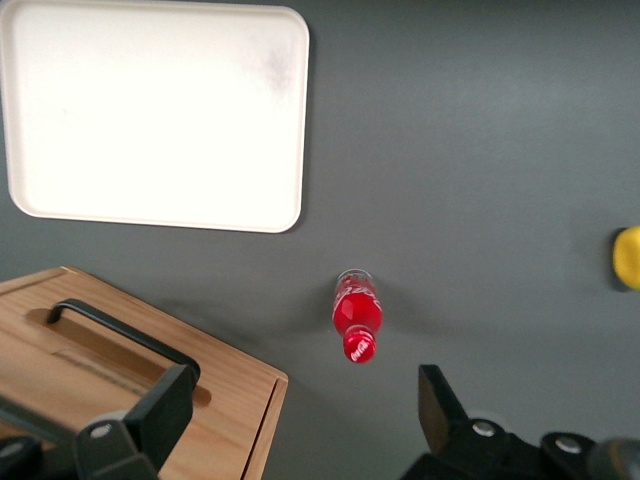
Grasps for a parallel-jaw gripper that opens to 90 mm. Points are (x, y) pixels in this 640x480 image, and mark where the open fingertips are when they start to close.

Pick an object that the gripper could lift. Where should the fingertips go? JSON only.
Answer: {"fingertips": [[332, 334], [383, 337]]}

